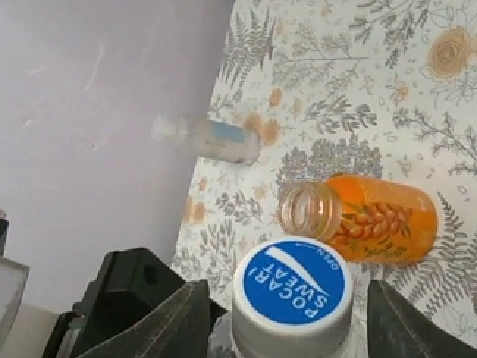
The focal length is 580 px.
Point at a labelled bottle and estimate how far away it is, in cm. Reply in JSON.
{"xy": [198, 135], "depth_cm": 60.6}
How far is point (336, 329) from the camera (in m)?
0.139
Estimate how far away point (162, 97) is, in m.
0.755
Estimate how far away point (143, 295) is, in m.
0.214
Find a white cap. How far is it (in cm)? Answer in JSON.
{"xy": [294, 285], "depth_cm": 14.1}
